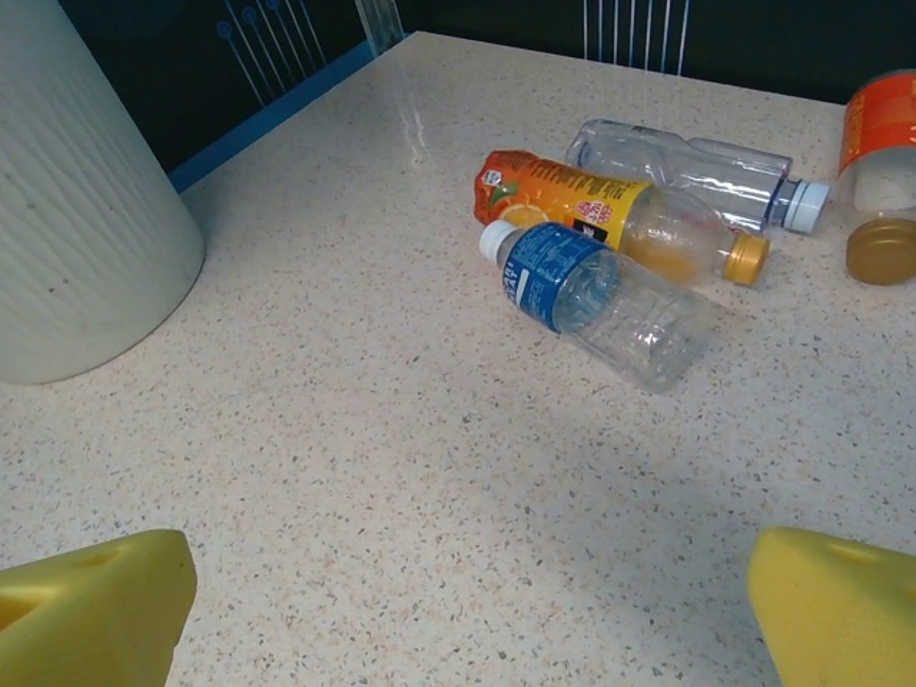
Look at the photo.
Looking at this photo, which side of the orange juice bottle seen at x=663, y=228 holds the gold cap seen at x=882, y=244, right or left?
right
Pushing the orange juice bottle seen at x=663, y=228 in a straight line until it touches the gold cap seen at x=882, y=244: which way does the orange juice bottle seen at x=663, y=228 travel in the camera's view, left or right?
right
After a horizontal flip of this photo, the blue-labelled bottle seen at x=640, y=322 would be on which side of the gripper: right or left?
left
